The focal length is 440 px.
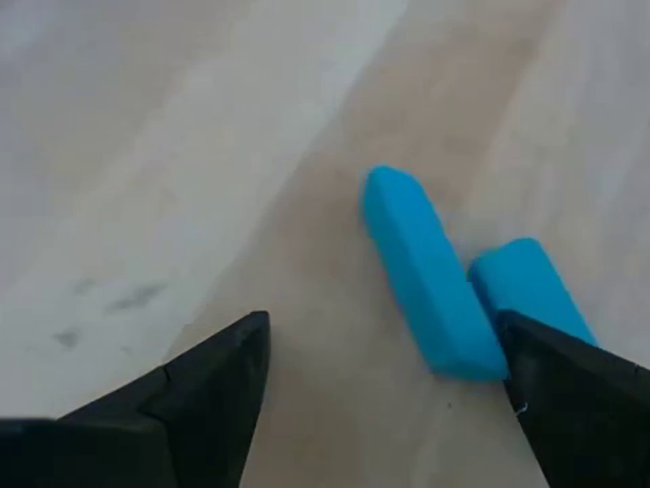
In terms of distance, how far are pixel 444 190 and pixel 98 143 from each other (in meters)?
0.10

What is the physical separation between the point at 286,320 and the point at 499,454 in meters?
0.07

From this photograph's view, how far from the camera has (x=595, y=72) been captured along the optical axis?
15.7 centimetres

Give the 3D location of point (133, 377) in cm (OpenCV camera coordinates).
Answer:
(-4.7, 3.3, 11.0)

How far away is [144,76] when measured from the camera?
0.14 m

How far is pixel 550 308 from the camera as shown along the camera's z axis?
0.11 m

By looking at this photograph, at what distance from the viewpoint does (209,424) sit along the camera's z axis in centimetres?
7.1

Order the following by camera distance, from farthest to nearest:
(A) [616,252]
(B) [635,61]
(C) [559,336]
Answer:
(B) [635,61] → (A) [616,252] → (C) [559,336]

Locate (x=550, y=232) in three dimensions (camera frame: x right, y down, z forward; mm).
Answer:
(70, -4, 133)

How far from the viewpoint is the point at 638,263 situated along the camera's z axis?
0.13 metres

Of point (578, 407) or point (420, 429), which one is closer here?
point (578, 407)

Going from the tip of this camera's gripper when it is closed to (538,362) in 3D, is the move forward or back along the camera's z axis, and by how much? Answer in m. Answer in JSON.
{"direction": "back", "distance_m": 0.025}

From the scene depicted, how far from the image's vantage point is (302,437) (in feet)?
0.35

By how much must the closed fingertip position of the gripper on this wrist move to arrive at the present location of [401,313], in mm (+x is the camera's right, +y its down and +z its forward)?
(7, -1, 12)

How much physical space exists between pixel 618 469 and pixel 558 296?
0.05 m

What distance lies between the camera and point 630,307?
12.6 centimetres

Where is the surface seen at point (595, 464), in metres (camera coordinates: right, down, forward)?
(0.044, 0.036, 0.068)

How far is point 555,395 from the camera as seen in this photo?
79mm

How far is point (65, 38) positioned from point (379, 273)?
4.95 inches

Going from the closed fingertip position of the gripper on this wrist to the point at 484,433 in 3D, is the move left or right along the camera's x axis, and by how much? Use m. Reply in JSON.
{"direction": "right", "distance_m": 0.027}

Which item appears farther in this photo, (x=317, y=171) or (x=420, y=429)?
(x=317, y=171)

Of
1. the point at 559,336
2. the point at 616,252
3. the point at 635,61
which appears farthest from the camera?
the point at 635,61

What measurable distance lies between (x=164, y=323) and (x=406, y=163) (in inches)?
3.33

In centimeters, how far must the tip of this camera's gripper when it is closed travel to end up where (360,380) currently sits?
1.7

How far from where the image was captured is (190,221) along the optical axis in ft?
0.41

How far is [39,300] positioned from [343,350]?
0.260 ft

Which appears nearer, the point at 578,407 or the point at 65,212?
the point at 578,407
